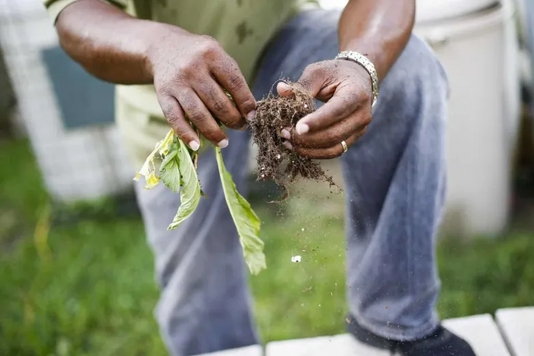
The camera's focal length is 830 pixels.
Question: At what distance from the camera does the green leaf located at x=242, y=219 appear? Reply in plain English.
Answer: Its depth is about 89.5 cm.

Question: Straight-line distance, the spot at x=360, y=108 to the green leaf located at x=242, y=219? Reply in plain English.
Answer: About 19.0 cm apart.

Question: Tell me how far it is between the spot at x=307, y=33 and the spot at x=355, y=246. Reply in plain English.
Answer: roughly 24.9 cm

